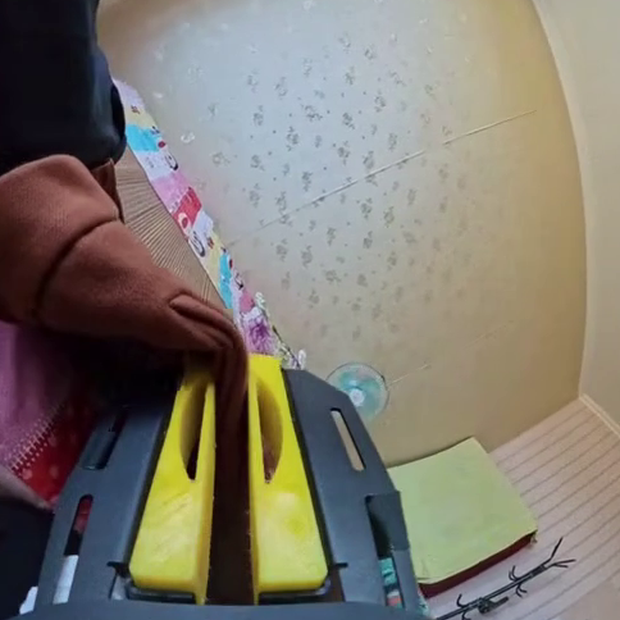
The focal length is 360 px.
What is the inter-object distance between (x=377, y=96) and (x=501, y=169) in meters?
0.990

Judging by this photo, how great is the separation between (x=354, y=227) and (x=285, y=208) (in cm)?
43.9

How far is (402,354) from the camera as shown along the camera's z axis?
2.585 m

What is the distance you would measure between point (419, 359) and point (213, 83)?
2248mm

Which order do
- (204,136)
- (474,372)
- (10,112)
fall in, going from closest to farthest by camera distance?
(10,112)
(204,136)
(474,372)

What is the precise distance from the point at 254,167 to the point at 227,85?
0.494 metres

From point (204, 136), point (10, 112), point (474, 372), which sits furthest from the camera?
point (474, 372)

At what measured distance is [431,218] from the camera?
7.473ft

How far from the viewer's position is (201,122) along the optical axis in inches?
70.88

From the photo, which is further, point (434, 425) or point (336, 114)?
point (434, 425)

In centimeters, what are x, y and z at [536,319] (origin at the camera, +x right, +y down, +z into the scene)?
(190.3, 2.2, 275.2)

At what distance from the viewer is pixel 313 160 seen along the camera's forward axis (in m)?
2.012

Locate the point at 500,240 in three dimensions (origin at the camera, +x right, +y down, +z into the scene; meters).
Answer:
(1.375, -0.524, 2.437)

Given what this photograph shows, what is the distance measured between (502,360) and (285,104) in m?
2.497

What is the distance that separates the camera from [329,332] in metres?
2.392

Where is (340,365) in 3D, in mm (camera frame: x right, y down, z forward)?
(215, 382, 2495)

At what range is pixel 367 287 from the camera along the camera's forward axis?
2347 millimetres

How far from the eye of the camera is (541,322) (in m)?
2.775

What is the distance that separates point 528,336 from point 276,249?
7.286 ft

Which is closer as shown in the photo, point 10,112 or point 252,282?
point 10,112

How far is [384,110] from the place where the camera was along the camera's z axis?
6.545ft

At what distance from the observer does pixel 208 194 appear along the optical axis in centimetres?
193.6

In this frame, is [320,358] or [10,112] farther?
[320,358]
